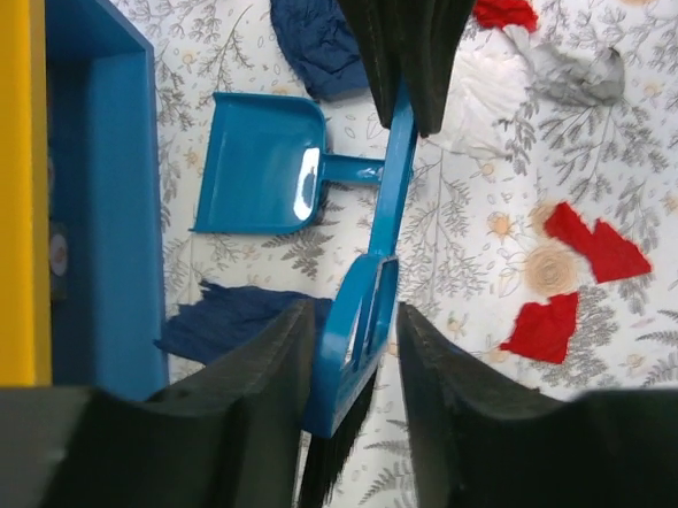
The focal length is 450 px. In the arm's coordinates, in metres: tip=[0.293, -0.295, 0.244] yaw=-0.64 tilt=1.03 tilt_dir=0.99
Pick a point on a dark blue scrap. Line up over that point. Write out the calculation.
Dark blue scrap: at (317, 44)
Spot straight below the gripper: (354, 312)
Gap right in the image ≈ -0.056 m
Gap up in the image ≈ 0.239 m
Image right, in the arm's axes = (cos(yaw), sin(yaw)) = (cos(-0.64), sin(-0.64)) = (0.802, -0.597)
Image up, in the arm's axes = (-sin(yaw), cos(yaw)) = (0.597, 0.802)
Move = gap right × image right + gap up × image up = -0.056 × (0.802, -0.597) + 0.239 × (0.597, 0.802) = (0.098, 0.225) m
Goal = tip + move = (0.293, -0.295) + (0.098, 0.225) = (0.391, -0.070) m
Length of the move = √(0.098² + 0.225²) = 0.245 m
Already lined up (within 0.02 m)? 0.245 ≥ 0.02, so no
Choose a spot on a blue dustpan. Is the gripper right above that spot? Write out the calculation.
Blue dustpan: at (269, 164)
Spot straight below the gripper: (354, 312)
Gap right in the image ≈ -0.098 m
Gap up in the image ≈ 0.133 m
Image right, in the arm's axes = (cos(yaw), sin(yaw)) = (cos(-0.64), sin(-0.64)) = (0.802, -0.597)
Image up, in the arm's axes = (-sin(yaw), cos(yaw)) = (0.597, 0.802)
Move = gap right × image right + gap up × image up = -0.098 × (0.802, -0.597) + 0.133 × (0.597, 0.802) = (0.001, 0.165) m
Goal = tip + move = (0.293, -0.295) + (0.001, 0.165) = (0.294, -0.130) m
Length of the move = √(0.001² + 0.165²) = 0.165 m
Lined up (within 0.02 m)? 0.165 ≥ 0.02, so no
